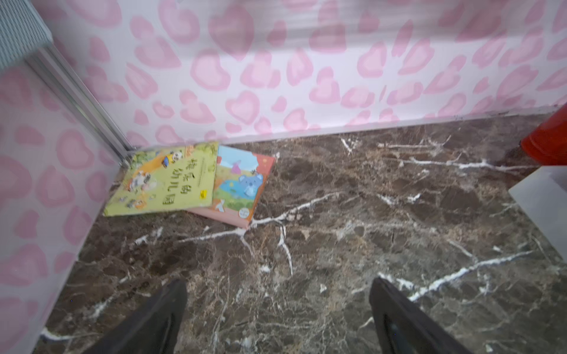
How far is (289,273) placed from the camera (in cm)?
27.6

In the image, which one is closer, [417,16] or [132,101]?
[417,16]

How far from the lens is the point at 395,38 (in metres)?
0.36

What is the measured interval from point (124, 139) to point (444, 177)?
2.139ft

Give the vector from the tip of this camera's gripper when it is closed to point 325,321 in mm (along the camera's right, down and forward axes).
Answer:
(58, 117, 147)

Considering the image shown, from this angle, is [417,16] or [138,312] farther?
[417,16]

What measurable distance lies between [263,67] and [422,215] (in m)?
0.36

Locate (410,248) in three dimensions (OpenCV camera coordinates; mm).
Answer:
(195, 100, 292)

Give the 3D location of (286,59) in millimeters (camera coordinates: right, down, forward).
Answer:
(15, -199, 363)

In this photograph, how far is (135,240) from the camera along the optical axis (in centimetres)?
30.9

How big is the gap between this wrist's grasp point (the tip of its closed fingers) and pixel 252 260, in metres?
0.20

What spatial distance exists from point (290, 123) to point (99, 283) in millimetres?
419

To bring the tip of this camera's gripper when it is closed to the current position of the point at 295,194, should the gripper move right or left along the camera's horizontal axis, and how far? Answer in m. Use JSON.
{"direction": "right", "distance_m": 0.030}

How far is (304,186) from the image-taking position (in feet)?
1.19

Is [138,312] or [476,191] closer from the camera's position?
[138,312]

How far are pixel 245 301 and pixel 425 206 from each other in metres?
0.32

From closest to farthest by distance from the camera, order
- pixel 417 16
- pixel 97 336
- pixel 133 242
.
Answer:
pixel 97 336 → pixel 133 242 → pixel 417 16

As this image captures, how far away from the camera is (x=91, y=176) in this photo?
37.9 centimetres

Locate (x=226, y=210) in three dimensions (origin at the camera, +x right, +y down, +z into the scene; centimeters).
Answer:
(-8.5, 5.3, 32.3)

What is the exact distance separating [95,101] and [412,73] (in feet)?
2.06

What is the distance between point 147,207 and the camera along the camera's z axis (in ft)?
1.07

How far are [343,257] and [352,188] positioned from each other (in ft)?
0.39

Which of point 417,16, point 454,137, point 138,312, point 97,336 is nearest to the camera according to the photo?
point 138,312

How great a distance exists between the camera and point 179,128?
17.36 inches

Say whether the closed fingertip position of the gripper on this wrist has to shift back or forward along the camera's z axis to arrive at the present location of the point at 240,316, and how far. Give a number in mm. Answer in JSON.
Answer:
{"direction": "forward", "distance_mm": 153}

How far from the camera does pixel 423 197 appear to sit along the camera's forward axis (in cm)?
34.1

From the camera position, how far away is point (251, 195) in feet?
1.11
